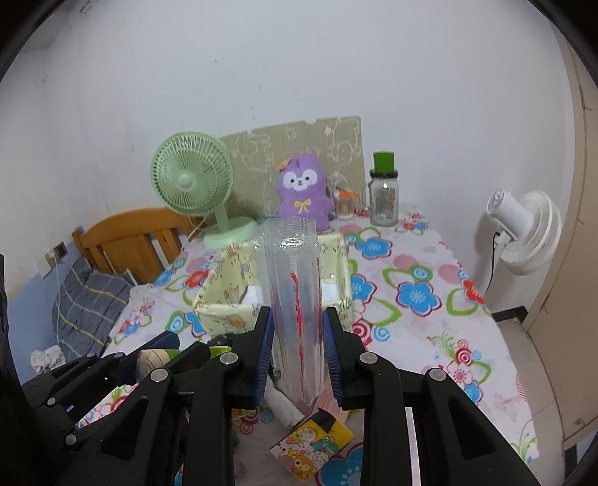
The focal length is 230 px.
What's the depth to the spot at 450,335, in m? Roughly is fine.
0.27 m
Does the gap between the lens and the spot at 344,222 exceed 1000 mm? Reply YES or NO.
NO
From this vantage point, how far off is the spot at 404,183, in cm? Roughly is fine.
63 cm
